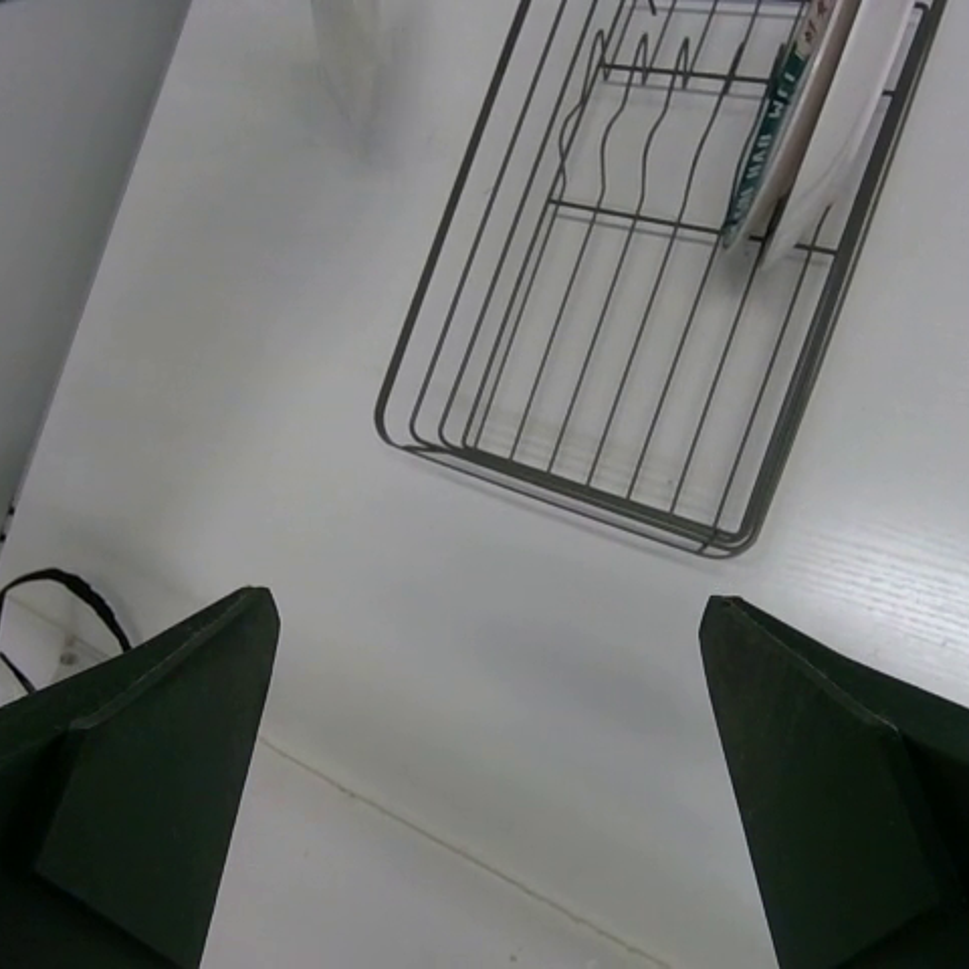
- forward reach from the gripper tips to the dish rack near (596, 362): 36.4 centimeters
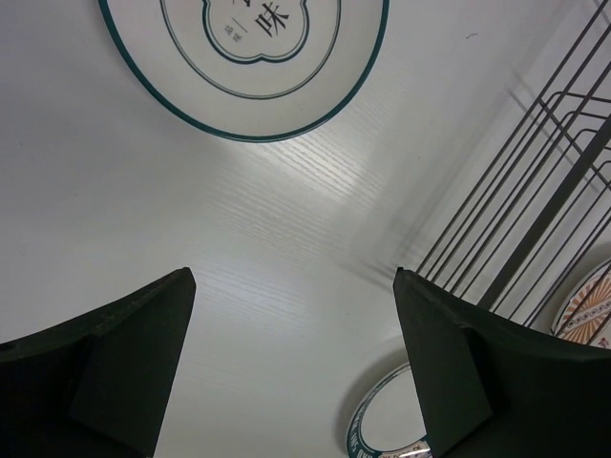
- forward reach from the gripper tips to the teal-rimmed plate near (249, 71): 16.0 centimeters
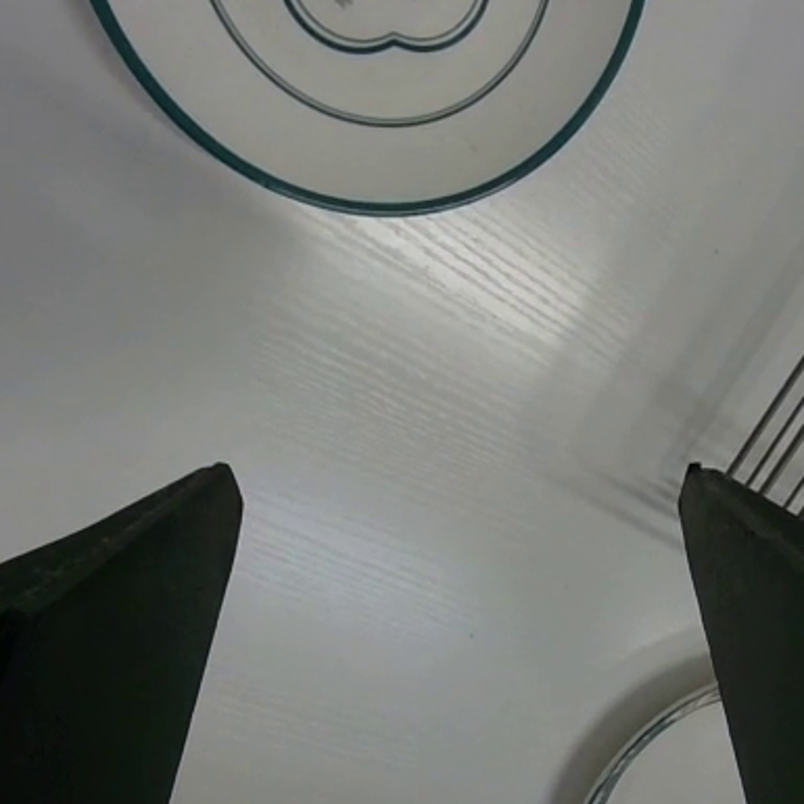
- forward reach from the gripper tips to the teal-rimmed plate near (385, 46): 16.9 centimeters
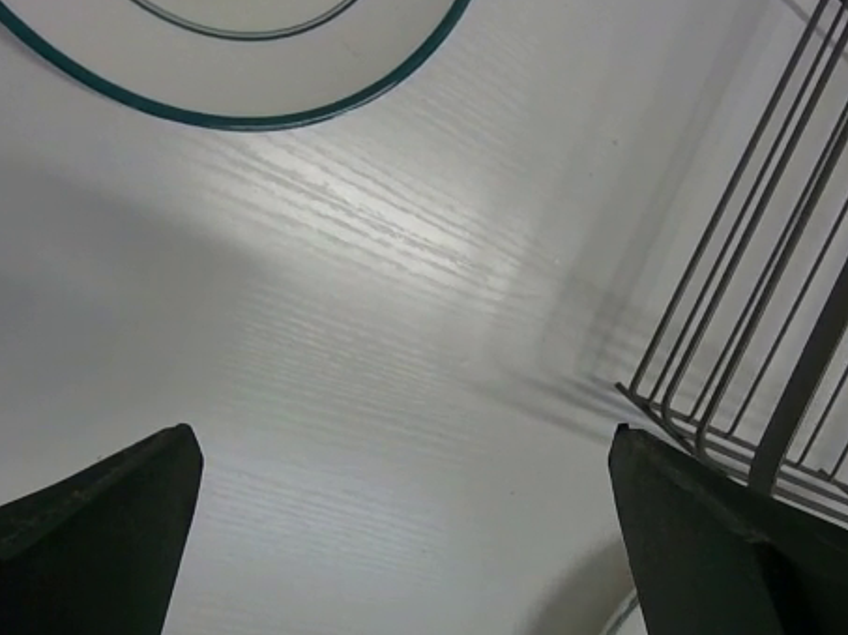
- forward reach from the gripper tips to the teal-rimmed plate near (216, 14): 15.0 centimeters
